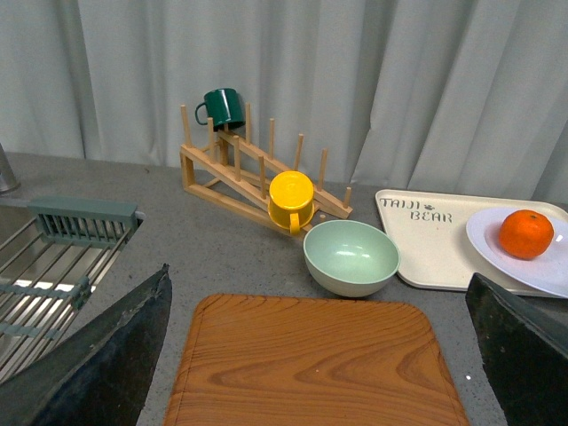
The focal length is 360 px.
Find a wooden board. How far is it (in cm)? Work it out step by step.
Pixel: (311, 364)
Edges: (181, 359), (444, 359)
Size in the image = 444 - 181 = 263 px
Actual size ~ 30.2 cm
Depth = focal length * actual size / size in the image = 360 * 30.2 / 263 = 41.3 cm
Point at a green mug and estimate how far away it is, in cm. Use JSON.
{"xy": [222, 108], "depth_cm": 67.4}
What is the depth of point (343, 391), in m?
0.371
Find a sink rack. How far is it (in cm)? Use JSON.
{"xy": [53, 265], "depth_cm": 60.7}
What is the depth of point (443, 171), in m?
0.741
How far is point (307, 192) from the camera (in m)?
0.529
